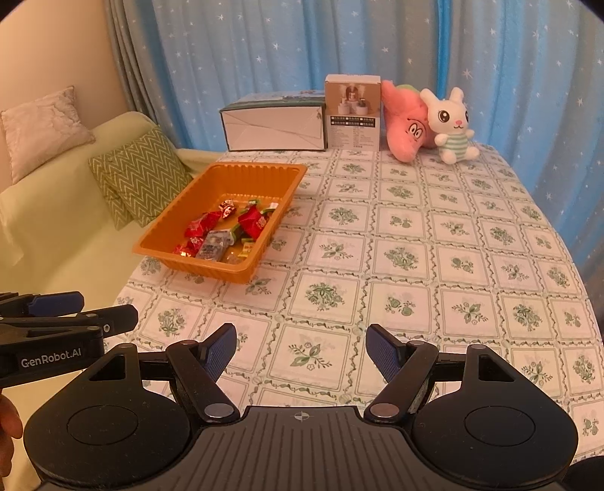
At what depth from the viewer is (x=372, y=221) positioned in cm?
47.3

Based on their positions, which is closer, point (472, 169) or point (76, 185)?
point (472, 169)

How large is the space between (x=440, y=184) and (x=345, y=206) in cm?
22.7

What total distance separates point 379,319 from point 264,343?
0.15 meters

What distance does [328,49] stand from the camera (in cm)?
77.1

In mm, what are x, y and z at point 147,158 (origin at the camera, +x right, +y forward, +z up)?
(-703, 1093, 471)

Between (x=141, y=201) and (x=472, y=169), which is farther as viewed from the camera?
(x=141, y=201)

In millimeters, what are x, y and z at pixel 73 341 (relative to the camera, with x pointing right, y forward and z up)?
(-109, 98, -38)

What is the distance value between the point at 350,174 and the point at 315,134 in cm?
15.6

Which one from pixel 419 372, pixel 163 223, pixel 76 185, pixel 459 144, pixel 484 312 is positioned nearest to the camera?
pixel 419 372

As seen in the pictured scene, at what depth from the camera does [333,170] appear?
600 mm

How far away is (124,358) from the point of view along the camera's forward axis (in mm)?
73

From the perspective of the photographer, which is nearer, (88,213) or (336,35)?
(336,35)

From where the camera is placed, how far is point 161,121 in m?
1.27

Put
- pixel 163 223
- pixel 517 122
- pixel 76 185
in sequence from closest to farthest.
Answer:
1. pixel 163 223
2. pixel 517 122
3. pixel 76 185

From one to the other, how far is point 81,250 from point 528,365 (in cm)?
155.5

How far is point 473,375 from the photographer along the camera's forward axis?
0.213 ft

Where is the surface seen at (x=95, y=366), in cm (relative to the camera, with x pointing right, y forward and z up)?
(-6.2, 6.5, -3.2)

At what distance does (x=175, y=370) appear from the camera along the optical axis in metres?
0.07

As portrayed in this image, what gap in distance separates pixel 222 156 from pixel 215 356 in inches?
28.04

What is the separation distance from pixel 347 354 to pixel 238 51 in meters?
1.13

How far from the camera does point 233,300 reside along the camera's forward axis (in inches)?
15.12

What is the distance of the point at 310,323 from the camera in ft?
1.14
